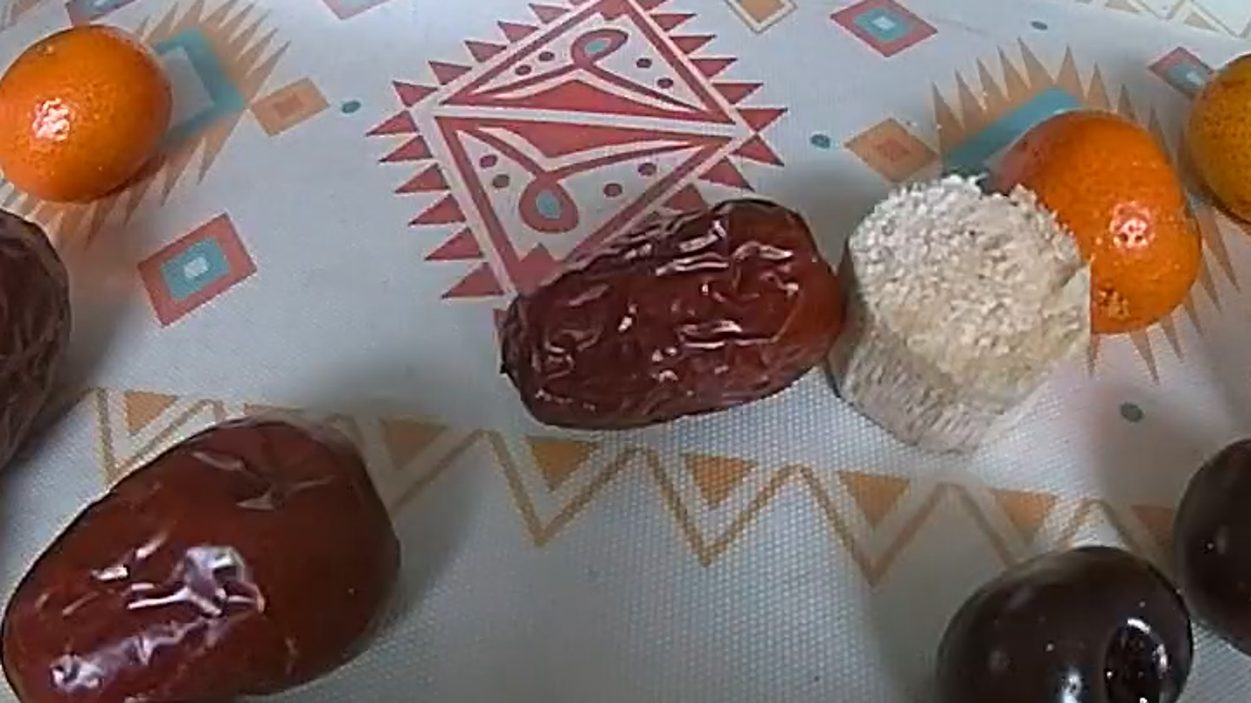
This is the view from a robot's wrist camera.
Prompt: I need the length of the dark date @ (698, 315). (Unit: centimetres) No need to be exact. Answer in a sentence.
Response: Taking its longest dimension, the dark date @ (698, 315) measures about 4 cm.

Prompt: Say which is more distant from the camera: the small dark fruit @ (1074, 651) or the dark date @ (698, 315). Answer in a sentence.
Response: In this photo, of the small dark fruit @ (1074, 651) and the dark date @ (698, 315), the more distant one is the dark date.

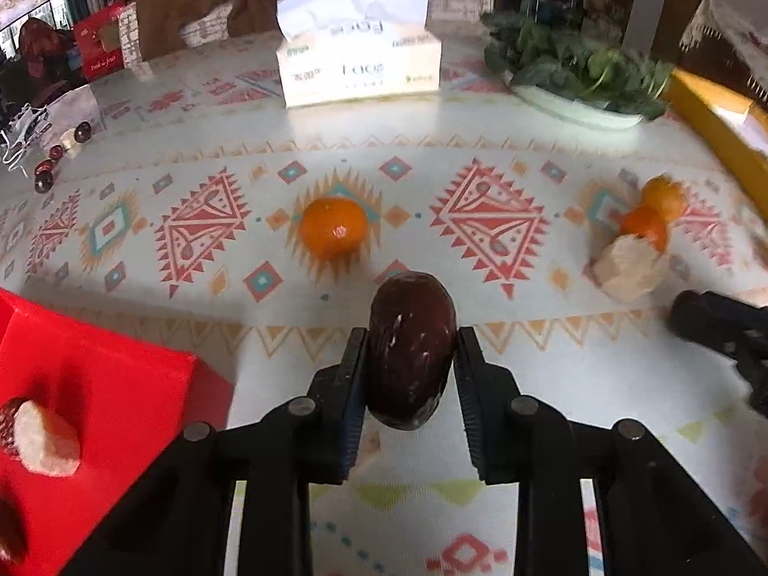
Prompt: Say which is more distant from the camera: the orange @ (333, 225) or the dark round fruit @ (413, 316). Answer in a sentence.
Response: In this photo, of the orange @ (333, 225) and the dark round fruit @ (413, 316), the more distant one is the orange.

